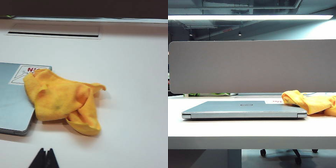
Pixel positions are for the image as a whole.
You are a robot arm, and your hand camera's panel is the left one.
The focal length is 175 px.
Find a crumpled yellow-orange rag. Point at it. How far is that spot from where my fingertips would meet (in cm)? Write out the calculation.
Where the fingertips would meet: pixel (47, 155), depth ≈ 9.6 cm
Crumpled yellow-orange rag: pixel (61, 101), depth ≈ 37.8 cm
Ahead = object depth − fingertip depth = 37.8 − 9.6 = 28.2 cm
Right of the fingertips ≈ 0.5 cm
Down from the fingertips ≈ -0.6 cm
Straight-line distance = √(ahead² + right² + down²) = √(28.2² + 0.5² + (-0.6)²) = 28.2 cm
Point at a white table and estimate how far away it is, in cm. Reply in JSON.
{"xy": [138, 73], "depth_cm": 49.5}
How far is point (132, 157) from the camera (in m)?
0.322
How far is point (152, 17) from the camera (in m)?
0.700
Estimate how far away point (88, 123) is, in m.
0.356
